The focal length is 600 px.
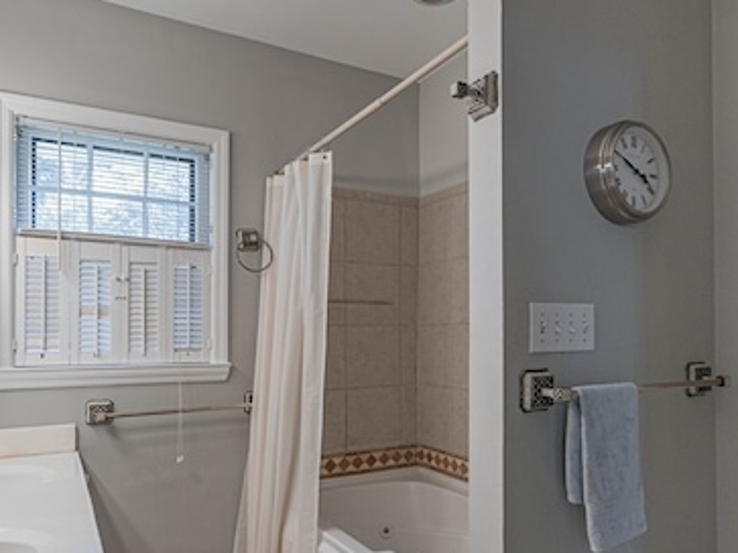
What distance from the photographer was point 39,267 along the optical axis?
2383 millimetres

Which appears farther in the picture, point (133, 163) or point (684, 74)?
point (133, 163)

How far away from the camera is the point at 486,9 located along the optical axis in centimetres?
137

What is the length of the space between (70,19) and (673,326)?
8.09 feet

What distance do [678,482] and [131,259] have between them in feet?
7.02

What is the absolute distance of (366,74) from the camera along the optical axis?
10.1ft

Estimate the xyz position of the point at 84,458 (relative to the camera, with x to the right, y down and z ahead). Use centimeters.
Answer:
(-108, 71, 239)

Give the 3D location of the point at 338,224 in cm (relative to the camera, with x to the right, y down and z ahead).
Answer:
(-13, -24, 293)

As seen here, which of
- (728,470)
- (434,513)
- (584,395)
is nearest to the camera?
(584,395)

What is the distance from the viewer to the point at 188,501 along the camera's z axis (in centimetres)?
257

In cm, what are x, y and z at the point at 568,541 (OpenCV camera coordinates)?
(46, 62, 133)

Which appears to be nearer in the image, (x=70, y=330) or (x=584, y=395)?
(x=584, y=395)

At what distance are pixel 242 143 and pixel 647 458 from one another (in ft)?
6.85

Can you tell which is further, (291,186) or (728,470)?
(291,186)

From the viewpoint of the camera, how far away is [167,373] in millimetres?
2534

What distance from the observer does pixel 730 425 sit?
1613 mm

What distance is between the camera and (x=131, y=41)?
2.62 m

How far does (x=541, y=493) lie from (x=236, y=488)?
1.72 meters

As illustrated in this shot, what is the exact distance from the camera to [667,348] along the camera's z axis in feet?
5.14

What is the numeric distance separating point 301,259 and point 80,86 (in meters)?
1.10

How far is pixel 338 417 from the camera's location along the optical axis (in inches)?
111

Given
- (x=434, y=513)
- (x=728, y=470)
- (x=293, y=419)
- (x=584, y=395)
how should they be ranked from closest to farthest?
1. (x=584, y=395)
2. (x=728, y=470)
3. (x=293, y=419)
4. (x=434, y=513)

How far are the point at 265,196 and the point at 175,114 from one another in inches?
19.0
